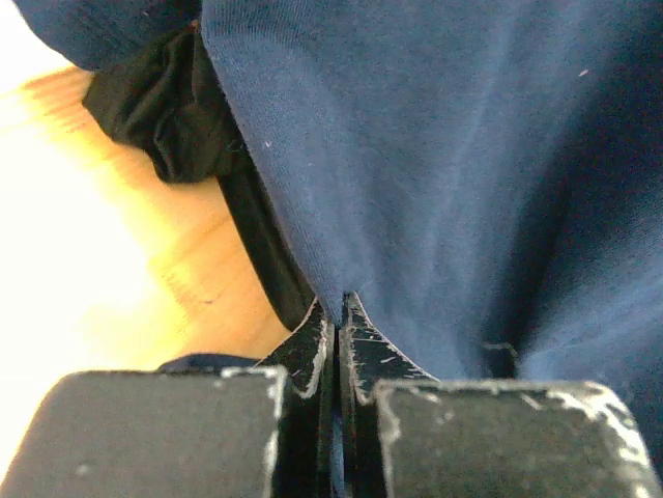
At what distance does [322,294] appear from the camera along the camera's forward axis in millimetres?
123

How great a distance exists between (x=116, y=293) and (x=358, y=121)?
0.15 metres

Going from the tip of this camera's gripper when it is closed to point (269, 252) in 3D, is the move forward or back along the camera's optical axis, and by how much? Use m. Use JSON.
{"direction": "forward", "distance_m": 0.085}

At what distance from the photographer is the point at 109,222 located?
20.9 centimetres

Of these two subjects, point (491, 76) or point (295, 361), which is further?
point (491, 76)

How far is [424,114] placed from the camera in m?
0.14

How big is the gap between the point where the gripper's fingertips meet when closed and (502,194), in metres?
0.08

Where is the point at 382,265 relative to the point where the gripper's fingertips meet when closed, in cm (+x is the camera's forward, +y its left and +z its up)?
(1.2, -1.7, 1.3)

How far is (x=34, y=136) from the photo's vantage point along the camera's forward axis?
0.668 ft

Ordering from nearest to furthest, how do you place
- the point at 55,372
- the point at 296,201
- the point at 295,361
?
1. the point at 295,361
2. the point at 296,201
3. the point at 55,372

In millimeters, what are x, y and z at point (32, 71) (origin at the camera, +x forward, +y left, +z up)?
(183, 139, 82)

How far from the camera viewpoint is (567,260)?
0.17 meters

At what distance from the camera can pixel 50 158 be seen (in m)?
0.21

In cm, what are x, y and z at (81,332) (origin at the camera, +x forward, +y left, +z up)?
(18.7, 11.9, -3.9)

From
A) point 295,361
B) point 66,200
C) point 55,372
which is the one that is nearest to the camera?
point 295,361

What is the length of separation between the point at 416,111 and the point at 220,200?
0.14m

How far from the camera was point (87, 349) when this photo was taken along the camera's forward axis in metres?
0.19

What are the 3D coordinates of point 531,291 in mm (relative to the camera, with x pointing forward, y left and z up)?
(184, -89, -19)

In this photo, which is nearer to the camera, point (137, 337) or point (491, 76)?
point (491, 76)

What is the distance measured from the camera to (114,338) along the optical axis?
19.2cm

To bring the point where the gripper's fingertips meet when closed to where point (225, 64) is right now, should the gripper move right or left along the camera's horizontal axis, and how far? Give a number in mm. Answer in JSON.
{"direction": "left", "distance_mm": 29}

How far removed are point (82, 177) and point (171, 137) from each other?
0.05 m

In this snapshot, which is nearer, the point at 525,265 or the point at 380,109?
the point at 380,109

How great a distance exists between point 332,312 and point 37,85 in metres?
0.18

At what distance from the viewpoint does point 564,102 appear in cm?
14.4

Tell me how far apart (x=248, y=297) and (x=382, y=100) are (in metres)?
0.14
